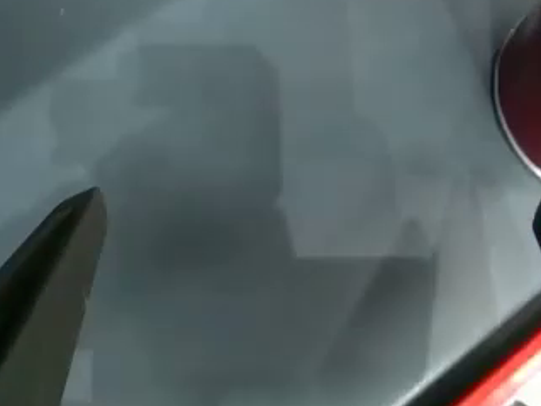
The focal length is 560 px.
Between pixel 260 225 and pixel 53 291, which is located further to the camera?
pixel 260 225

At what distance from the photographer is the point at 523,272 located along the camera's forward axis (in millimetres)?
158

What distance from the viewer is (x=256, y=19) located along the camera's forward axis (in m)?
0.18

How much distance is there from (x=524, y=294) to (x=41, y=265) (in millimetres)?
128

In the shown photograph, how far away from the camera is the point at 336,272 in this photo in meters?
0.16

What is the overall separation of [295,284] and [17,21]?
4.70 inches

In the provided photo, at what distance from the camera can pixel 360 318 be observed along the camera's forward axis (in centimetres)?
15.5

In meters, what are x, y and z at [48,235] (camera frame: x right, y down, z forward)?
(-0.042, 0.006, 0.106)

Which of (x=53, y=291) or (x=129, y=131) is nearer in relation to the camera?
(x=53, y=291)

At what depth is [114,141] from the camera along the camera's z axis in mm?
169

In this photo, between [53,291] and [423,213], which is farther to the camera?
[423,213]

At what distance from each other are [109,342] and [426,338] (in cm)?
8.9

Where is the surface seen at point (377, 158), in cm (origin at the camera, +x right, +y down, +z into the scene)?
(3.2, -1.3, 16.7)

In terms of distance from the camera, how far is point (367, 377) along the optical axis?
0.15 meters

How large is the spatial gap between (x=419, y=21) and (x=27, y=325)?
14.6 centimetres

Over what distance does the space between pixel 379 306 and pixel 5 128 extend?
12.3cm

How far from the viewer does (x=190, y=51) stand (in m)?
0.18

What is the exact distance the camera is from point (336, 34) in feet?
0.58

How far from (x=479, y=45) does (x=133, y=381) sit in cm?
14.4

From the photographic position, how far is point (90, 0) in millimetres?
180

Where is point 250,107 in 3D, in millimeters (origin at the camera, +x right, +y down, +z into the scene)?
(-6, -29, 171)
